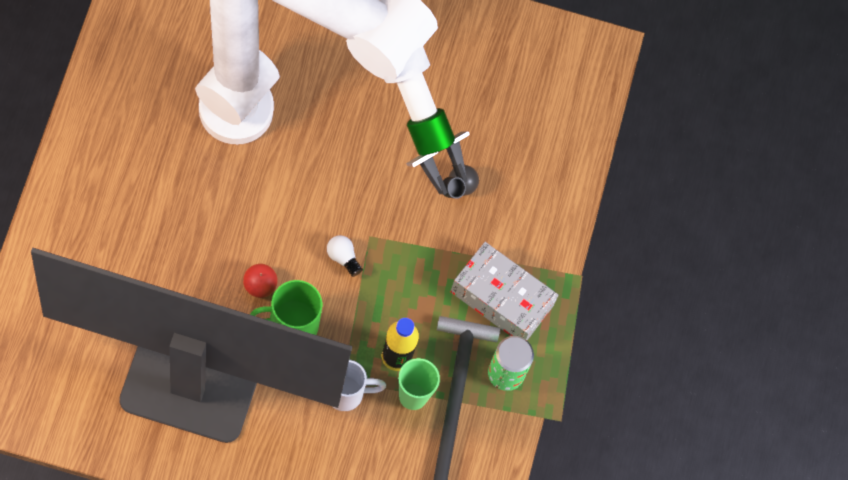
**Range to the can near 510,363 in m?**
About 3.93 m.

**Please give distance of the bottle near 399,344 from the can near 510,363. (in m)**
About 0.20 m.

**Quick one: depth of the monitor near 196,347 in m?**
About 3.72 m.

**The monitor near 196,347 and the box near 503,292: distance in m?**
About 0.61 m.

